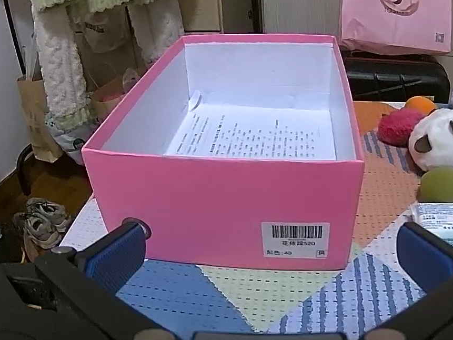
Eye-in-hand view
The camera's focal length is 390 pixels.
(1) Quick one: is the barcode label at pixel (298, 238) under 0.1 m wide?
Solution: Yep.
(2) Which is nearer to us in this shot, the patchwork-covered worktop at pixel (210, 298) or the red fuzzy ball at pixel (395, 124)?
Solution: The patchwork-covered worktop.
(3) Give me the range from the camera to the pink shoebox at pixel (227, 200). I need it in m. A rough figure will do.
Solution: 0.27 m.
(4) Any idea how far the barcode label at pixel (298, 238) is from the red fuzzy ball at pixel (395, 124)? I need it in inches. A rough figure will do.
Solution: 9 in.
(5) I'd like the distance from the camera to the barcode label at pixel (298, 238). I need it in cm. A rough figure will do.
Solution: 28 cm.
